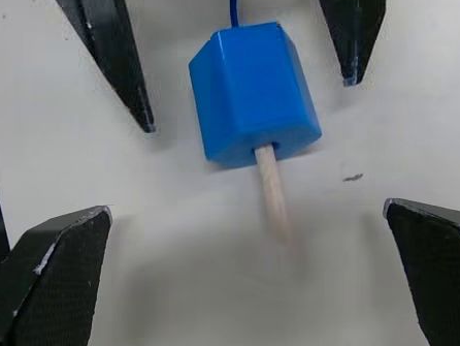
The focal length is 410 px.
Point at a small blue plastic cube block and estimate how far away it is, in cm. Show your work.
Pixel: (253, 96)
Edge pixels: (239, 26), (263, 145)
Span in pixels = √((263 - 239)² + (145 - 26)²) = 121 px
Real span ≈ 3.2 cm
Distance = focal length · real span / span in pixels = 410 · 3.2 / 121 = 10.8 cm
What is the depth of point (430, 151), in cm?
12.2
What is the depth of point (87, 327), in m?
0.087
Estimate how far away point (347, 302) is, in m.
0.112
